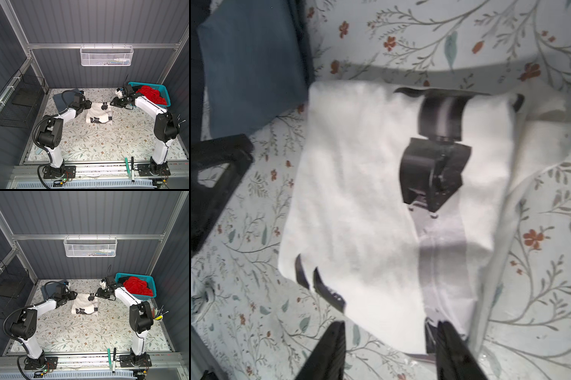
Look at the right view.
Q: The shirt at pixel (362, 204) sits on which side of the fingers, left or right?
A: Left
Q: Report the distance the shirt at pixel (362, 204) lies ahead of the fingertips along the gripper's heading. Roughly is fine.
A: 15 centimetres
